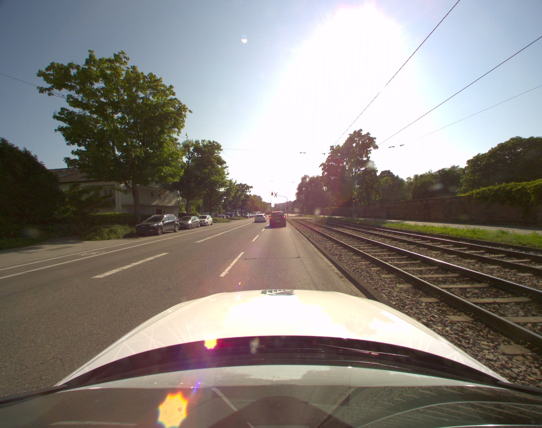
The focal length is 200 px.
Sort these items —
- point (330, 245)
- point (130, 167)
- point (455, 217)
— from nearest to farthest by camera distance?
point (330, 245), point (455, 217), point (130, 167)

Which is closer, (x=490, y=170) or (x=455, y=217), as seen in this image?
(x=455, y=217)

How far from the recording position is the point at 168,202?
119ft

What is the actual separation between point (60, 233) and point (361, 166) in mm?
37489

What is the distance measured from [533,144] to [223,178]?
227 feet

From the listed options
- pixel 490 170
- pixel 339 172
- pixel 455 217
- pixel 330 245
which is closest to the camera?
pixel 330 245

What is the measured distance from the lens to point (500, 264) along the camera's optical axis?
5.33 m

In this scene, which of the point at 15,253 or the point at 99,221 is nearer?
the point at 15,253

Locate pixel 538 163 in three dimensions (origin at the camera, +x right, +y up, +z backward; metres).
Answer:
(54.74, 10.21, -42.13)

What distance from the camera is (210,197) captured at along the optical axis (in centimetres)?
3900

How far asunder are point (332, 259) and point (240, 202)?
55.8 meters

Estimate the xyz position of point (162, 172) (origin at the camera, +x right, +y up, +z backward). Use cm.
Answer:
(-1104, 387, -1995)

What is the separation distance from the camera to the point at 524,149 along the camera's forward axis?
47.1 meters

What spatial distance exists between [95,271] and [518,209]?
20.2 meters

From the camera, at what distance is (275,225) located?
23.0 metres

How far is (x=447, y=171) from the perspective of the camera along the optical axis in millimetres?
73838

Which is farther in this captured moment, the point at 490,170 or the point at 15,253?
the point at 490,170

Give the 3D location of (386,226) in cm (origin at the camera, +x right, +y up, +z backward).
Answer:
(869, -102, -1577)

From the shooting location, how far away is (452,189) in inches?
2811

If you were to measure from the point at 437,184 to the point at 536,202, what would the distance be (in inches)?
3225

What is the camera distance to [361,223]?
20458 millimetres

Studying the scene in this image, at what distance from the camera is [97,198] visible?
18550 millimetres

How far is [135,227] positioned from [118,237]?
3064 mm
